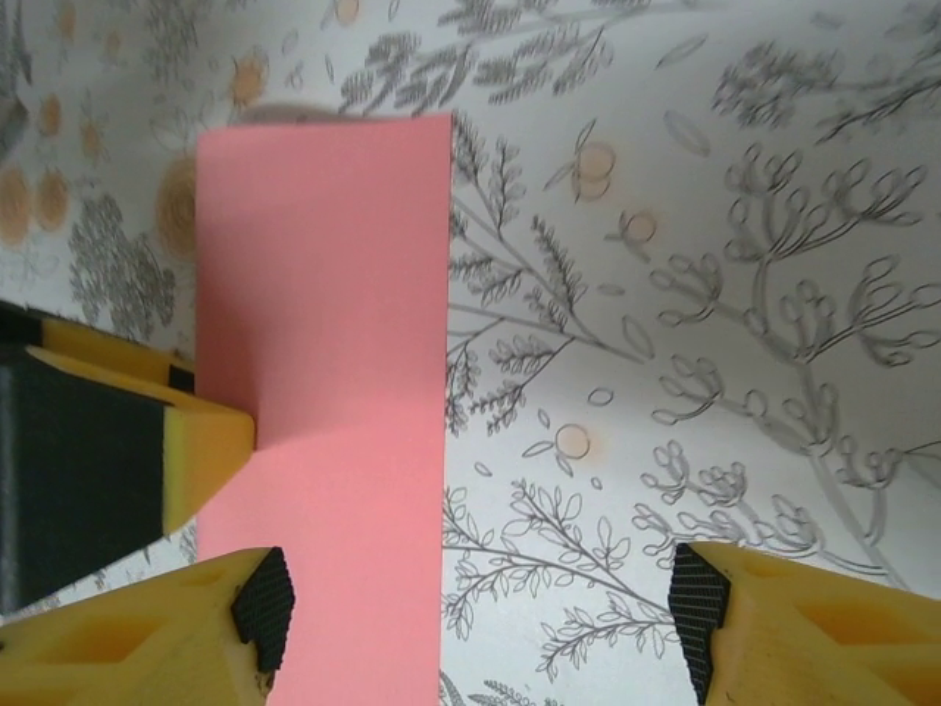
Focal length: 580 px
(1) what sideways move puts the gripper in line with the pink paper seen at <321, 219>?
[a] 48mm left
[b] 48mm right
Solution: a
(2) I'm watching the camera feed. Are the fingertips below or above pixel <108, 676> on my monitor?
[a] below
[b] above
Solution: b
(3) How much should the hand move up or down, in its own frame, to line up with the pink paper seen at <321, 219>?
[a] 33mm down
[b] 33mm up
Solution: b
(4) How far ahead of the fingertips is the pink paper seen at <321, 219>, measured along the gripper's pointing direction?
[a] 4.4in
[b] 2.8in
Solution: a
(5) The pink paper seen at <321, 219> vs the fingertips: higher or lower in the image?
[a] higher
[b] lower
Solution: a
